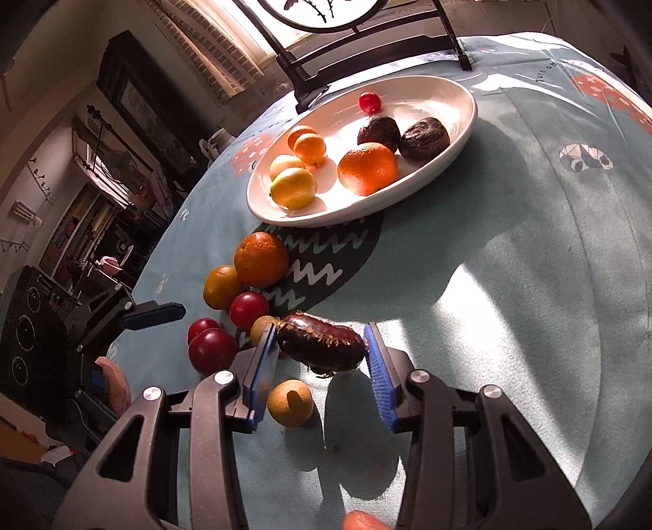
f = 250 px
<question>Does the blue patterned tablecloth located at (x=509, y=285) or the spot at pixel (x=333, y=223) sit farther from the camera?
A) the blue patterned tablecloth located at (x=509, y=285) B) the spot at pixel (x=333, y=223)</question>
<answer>B) the spot at pixel (x=333, y=223)</answer>
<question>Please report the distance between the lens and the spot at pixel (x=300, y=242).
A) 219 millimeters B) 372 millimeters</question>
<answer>A) 219 millimeters</answer>
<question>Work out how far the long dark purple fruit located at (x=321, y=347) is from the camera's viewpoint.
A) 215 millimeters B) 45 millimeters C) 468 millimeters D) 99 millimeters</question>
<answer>D) 99 millimeters</answer>
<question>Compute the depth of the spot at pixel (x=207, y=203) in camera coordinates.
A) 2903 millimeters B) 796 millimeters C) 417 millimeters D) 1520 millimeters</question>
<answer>C) 417 millimeters</answer>
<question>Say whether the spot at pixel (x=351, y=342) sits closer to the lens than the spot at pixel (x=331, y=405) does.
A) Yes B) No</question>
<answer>A) Yes</answer>
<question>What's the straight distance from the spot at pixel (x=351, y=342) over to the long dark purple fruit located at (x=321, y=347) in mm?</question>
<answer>13 millimeters</answer>
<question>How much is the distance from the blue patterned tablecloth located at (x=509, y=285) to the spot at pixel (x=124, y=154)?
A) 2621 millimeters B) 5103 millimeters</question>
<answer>A) 2621 millimeters</answer>
